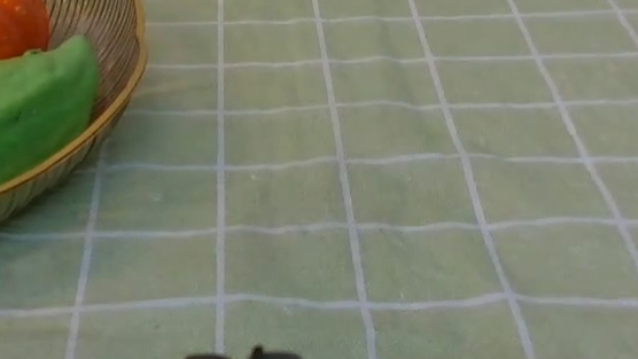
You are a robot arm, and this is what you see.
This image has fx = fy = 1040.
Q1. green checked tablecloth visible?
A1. yes

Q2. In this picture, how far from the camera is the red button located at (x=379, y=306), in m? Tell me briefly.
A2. I can't see the red button here.

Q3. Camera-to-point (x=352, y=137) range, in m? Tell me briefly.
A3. Somewhere near 0.479 metres.

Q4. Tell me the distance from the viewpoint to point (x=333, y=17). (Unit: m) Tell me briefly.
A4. About 0.564 metres.

